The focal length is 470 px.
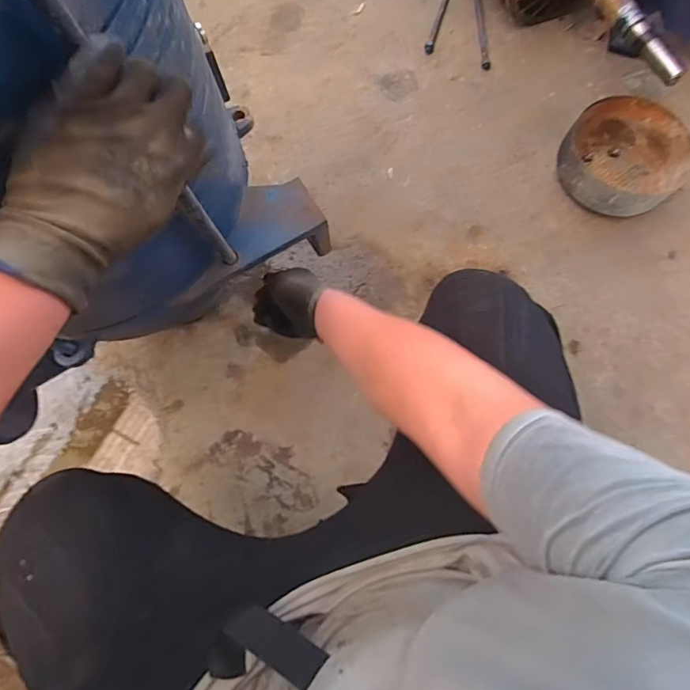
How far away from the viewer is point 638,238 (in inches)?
41.15

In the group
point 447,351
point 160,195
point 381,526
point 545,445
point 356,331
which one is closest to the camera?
point 160,195

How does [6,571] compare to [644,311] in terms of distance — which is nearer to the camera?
[6,571]

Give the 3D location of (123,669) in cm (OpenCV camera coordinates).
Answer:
(-20.1, 28.5, 48.6)

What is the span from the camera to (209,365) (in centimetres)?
97.0

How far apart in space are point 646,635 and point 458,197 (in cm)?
94.8

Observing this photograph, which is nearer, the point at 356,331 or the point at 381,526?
the point at 356,331

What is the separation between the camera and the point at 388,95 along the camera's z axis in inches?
42.55

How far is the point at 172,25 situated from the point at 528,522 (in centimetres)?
47.0

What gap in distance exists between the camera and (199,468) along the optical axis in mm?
940

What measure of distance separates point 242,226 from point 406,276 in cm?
47.5

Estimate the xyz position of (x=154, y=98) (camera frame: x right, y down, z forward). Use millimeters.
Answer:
(-124, -161, 278)

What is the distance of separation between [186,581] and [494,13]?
1.35m

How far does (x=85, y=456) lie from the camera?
94.1 centimetres

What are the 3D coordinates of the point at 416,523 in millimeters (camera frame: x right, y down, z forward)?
(82, 193, 574)

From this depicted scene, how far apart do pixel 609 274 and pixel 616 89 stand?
0.51m

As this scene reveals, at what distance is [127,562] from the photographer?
0.52 meters

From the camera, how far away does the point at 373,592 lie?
0.51m

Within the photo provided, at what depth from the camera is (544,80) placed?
1083 mm

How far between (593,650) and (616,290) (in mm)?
937

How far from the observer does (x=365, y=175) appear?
104.1 cm

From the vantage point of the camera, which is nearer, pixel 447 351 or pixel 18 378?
pixel 18 378

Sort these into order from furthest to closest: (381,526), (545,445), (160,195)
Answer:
(381,526) > (545,445) > (160,195)
